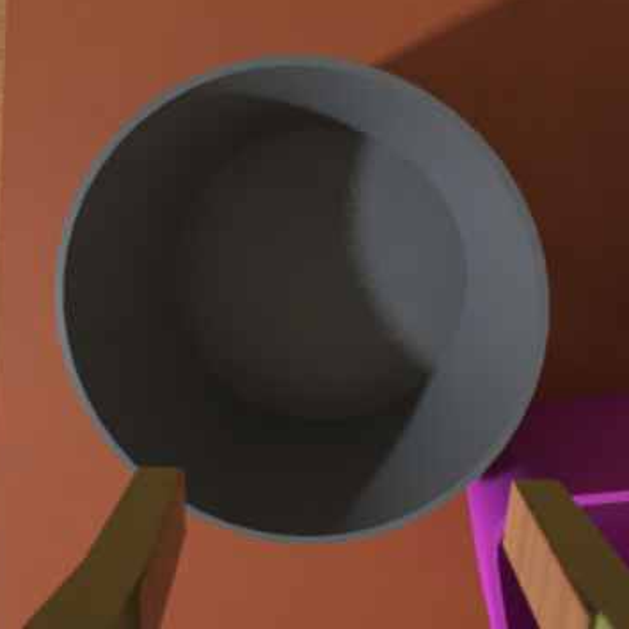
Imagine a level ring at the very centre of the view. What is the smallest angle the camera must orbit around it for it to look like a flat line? ~76°
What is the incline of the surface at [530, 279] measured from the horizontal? ~81°
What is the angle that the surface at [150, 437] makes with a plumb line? ~9°
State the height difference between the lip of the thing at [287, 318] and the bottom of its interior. ~8 cm
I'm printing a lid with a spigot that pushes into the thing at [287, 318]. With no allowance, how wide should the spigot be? ~17 cm
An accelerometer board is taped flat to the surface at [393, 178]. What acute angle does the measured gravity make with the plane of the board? ~90°
